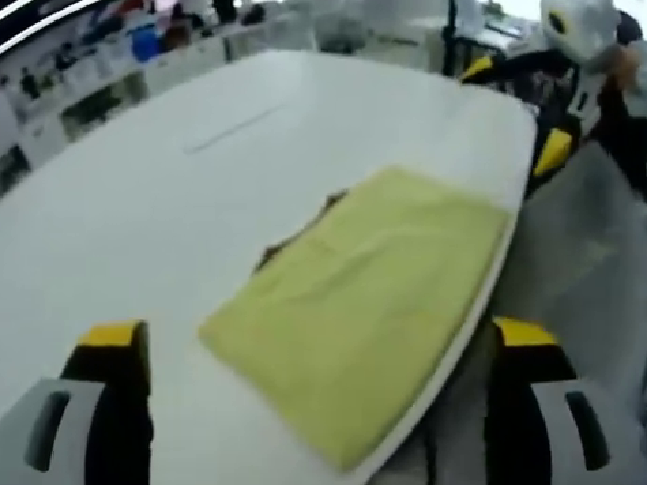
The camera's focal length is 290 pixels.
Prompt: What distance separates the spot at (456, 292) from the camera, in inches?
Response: 11.7 in

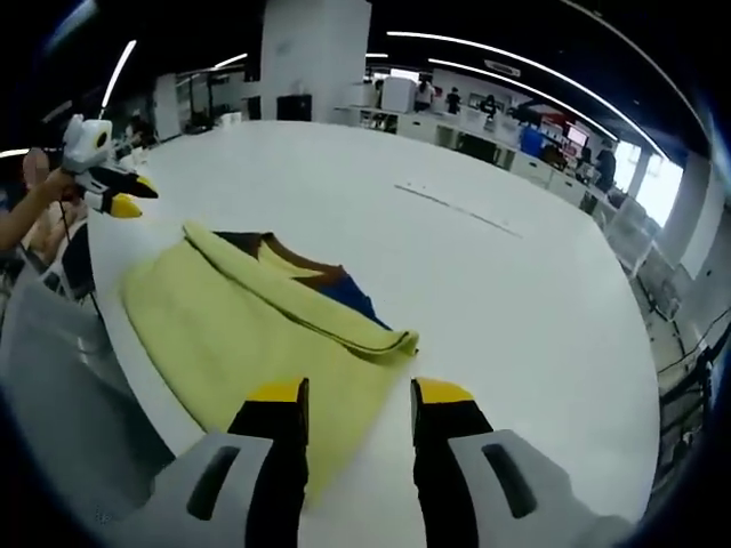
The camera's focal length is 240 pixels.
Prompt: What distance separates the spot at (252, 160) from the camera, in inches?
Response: 23.5 in

